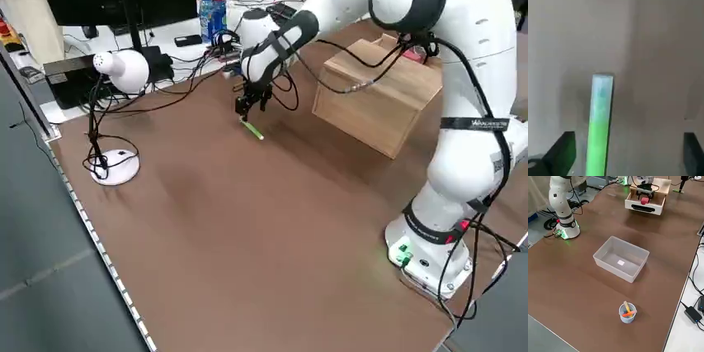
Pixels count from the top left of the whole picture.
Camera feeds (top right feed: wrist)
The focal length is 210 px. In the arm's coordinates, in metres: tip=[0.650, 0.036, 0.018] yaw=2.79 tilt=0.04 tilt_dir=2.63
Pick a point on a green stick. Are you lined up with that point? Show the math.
Green stick: pixel (598, 134)
Spot straight below the gripper: (630, 131)
Offset right in the image: about -0.024 m
Offset up in the image: about 0.002 m
Image right, in the arm's axes = (cos(yaw), sin(yaw)) = (cos(2.79), sin(2.79)) = (-0.939, 0.344)
Image up, in the arm's axes = (-sin(yaw), cos(yaw)) = (-0.344, -0.939)
Move = offset right * image right + offset up * image up = -0.024 * (-0.939, 0.344) + 0.002 * (-0.344, -0.939) = (0.022, -0.010) m
Target = tip + move = (0.650, 0.036) + (0.022, -0.010) = (0.672, 0.026) m
Length of the move = sqrt(0.022^2 + (-0.010)^2) = 0.024 m
Lined up (within 0.02 m)? 0.024 >= 0.02, so no
